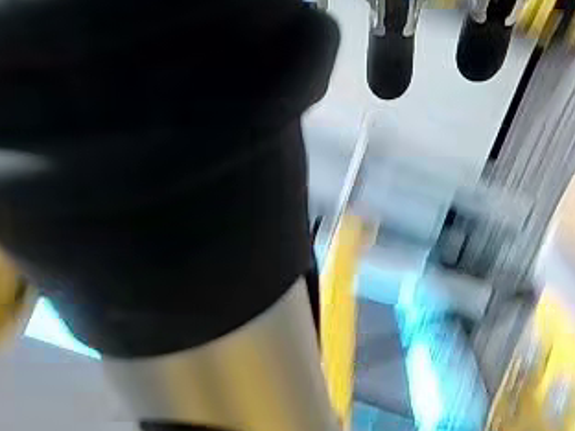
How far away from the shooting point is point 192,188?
0.228 ft

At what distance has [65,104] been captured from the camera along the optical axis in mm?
61

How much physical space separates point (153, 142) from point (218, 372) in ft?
0.14

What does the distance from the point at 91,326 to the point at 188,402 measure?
20 mm

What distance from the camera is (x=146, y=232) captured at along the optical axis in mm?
77

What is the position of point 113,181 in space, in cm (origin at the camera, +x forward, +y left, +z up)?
(7.1, 2.1, 0.4)

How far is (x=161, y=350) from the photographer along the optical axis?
0.307 feet

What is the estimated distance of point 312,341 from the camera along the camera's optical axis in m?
0.09

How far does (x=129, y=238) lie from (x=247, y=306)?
0.062ft

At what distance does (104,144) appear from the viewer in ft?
0.22

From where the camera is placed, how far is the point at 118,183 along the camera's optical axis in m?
0.07

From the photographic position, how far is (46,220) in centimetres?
7.6

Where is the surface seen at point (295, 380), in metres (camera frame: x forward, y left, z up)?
(0.093, -0.002, -0.027)

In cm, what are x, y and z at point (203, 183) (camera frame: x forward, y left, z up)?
(6.8, 1.0, 0.4)

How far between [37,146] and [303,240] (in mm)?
36

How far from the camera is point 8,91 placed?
5.8 cm
